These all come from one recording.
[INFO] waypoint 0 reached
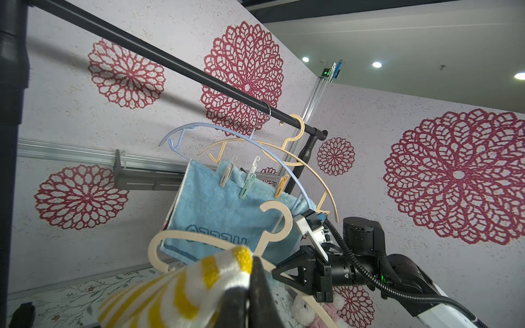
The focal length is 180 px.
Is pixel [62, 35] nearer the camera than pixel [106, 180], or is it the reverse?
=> pixel [62, 35]
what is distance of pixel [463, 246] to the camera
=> 0.552 metres
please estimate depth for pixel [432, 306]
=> 0.291 metres
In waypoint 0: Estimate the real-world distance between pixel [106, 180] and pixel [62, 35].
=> 0.353 metres
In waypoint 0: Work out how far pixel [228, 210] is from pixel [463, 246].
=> 0.715 metres
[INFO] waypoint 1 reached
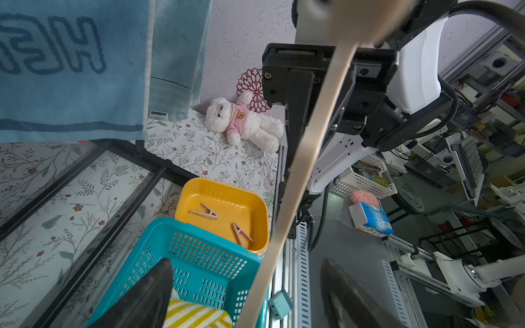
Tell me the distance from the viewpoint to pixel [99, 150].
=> 0.481 metres
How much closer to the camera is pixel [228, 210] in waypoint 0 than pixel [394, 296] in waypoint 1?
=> 0.146 metres
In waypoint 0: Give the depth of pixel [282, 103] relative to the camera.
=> 0.807 metres
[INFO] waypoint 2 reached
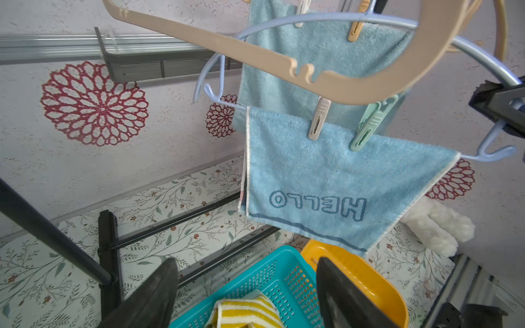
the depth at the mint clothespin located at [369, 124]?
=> 0.227 metres
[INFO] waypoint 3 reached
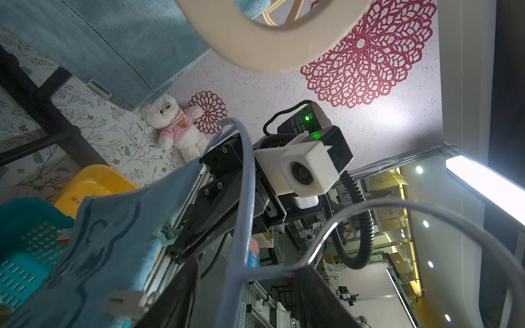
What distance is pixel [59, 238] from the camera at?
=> 0.302 metres
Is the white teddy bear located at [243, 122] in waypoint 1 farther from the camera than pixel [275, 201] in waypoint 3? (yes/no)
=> yes
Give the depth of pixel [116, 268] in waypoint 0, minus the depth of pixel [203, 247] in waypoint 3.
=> 0.518 metres
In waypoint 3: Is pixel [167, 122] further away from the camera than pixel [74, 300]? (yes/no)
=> yes
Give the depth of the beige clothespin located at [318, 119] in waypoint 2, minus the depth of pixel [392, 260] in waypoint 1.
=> -0.466 metres
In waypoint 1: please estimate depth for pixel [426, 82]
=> 0.258 metres
